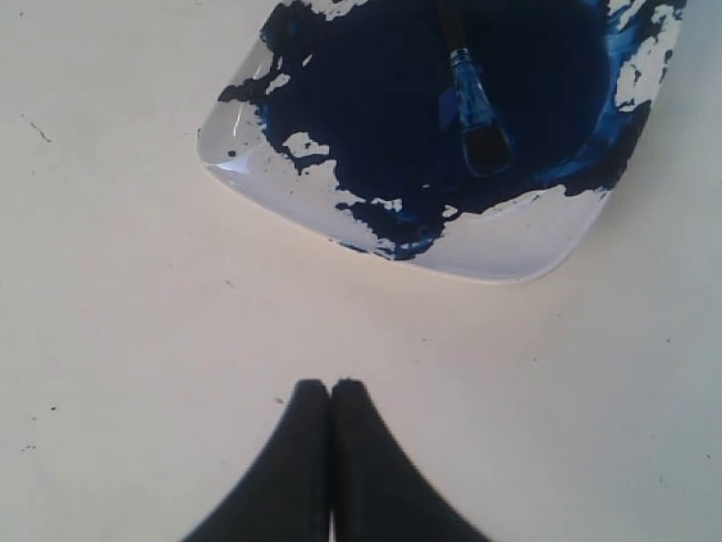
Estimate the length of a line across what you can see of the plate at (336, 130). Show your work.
Physical size ≈ 24.1 cm
Edge pixels: (200, 130), (641, 130)
Size in the image = 641 − 200 = 441 px
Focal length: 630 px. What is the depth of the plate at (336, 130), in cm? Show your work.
Distance from the camera = focal length × physical size ÷ size in the image = 630 × 24.1 ÷ 441 = 34.4 cm
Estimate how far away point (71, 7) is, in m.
0.490
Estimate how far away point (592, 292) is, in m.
0.306
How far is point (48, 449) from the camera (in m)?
0.343
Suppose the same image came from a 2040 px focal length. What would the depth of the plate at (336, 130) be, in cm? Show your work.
Distance from the camera = focal length × physical size ÷ size in the image = 2040 × 24.1 ÷ 441 = 111.5 cm
